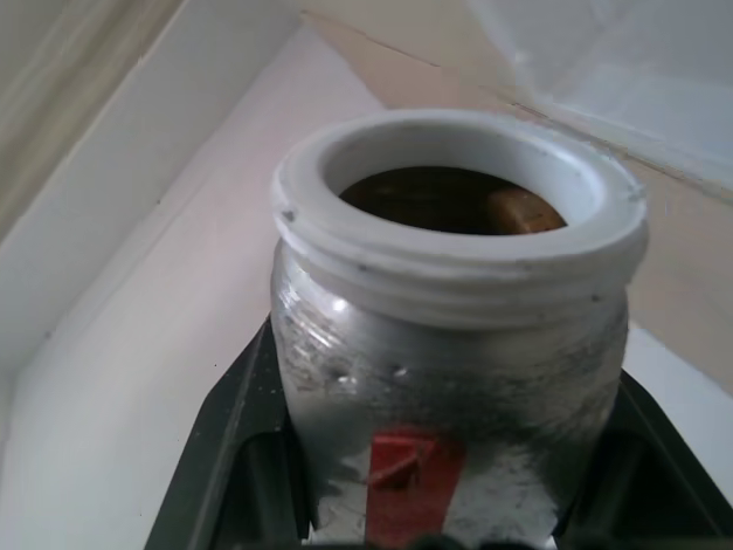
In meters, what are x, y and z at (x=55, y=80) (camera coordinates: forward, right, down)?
(0.851, -0.581, -0.365)

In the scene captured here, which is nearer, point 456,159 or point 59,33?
point 456,159

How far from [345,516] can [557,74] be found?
23.3 cm

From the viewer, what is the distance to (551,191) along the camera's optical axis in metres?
0.062

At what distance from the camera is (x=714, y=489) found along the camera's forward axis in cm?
5.8

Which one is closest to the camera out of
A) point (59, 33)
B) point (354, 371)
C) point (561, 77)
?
point (354, 371)

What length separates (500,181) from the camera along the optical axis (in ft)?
0.216

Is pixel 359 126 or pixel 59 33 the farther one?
pixel 59 33

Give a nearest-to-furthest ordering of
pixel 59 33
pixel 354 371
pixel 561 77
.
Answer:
pixel 354 371 < pixel 561 77 < pixel 59 33

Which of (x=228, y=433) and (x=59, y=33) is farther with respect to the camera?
(x=59, y=33)

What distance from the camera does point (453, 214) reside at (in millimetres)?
69

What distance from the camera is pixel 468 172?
2.59 inches

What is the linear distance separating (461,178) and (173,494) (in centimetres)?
5.6

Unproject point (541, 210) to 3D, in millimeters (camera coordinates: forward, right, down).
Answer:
(63, 24, -9)

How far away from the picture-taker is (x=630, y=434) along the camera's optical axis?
0.062 meters

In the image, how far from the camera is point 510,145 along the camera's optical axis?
62 millimetres

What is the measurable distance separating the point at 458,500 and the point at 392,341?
0.94 inches

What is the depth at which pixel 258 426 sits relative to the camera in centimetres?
6.0

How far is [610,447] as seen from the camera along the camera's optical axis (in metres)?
0.063

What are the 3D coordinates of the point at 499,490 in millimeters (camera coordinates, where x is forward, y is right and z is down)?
(59, 17, 28)
